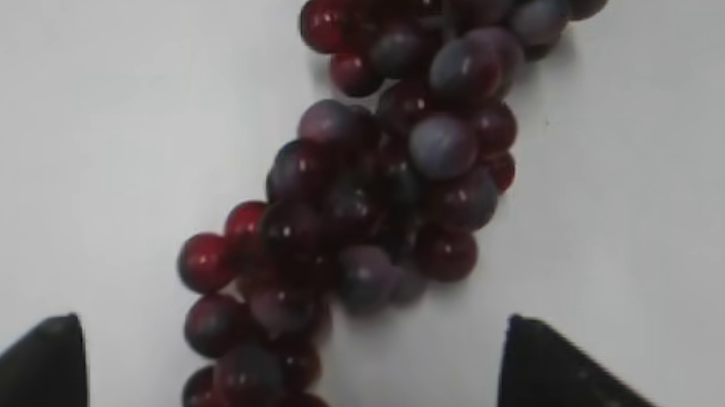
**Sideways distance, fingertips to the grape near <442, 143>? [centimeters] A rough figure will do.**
5 cm to the right

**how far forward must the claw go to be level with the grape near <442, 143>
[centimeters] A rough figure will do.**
12 cm

